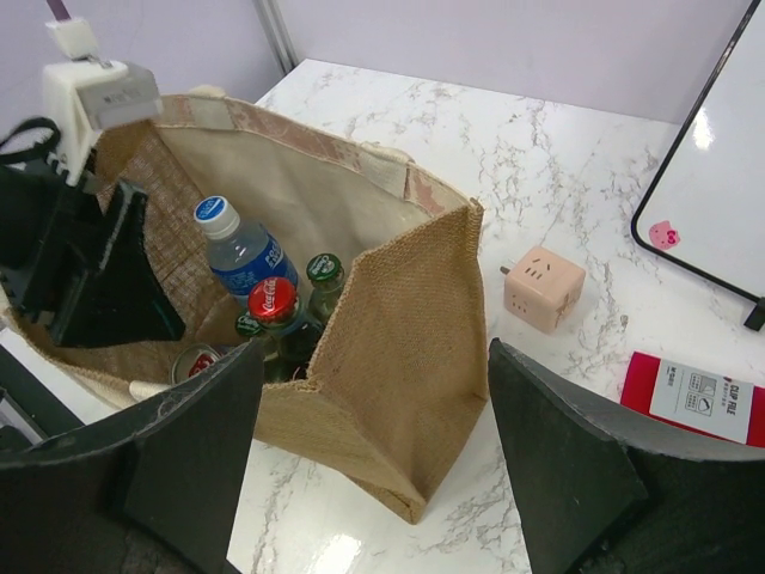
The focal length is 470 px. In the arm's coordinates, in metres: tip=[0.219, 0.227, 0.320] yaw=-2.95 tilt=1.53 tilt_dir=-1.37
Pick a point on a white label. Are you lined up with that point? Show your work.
White label: at (705, 401)
Spot straight below the gripper: (457, 534)
Gap right in the image ~ 0.222 m
Gap up in the image ~ 0.088 m
Image right, in the arm's axes = (cos(yaw), sin(yaw)) = (cos(-2.95), sin(-2.95)) = (-0.982, -0.190)
Image up, in the arm's axes = (-sin(yaw), cos(yaw)) = (0.190, -0.982)
Move = gap right * image right + gap up * image up = 0.222 * (-0.982, -0.190) + 0.088 * (0.190, -0.982) = (-0.201, -0.129) m
Goal = tip + move = (0.219, 0.227) + (-0.201, -0.129) = (0.018, 0.098) m
Distance to move = sqrt((-0.201)**2 + (-0.129)**2) = 0.239 m
Lined up (within 0.02 m)? 0.239 >= 0.02, so no
